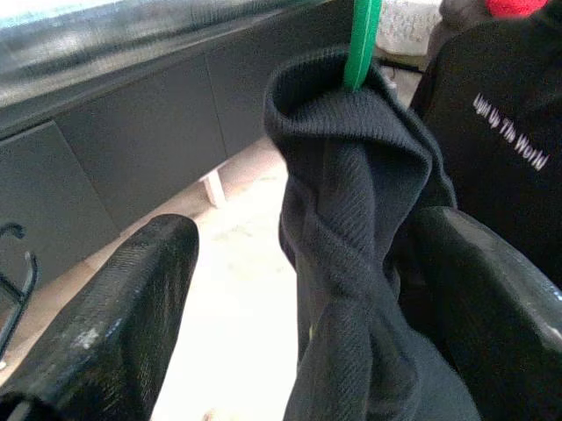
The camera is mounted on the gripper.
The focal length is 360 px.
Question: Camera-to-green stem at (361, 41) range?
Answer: 0.073 meters

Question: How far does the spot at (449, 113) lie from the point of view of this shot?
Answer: 0.401 meters

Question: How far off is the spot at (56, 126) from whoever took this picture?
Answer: 0.675 meters

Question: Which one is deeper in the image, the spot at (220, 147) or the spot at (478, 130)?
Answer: the spot at (220, 147)

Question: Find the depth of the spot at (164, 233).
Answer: 0.084 meters

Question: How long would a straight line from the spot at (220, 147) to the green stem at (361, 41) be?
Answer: 1.000 meters

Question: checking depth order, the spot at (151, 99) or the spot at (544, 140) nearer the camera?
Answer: the spot at (544, 140)

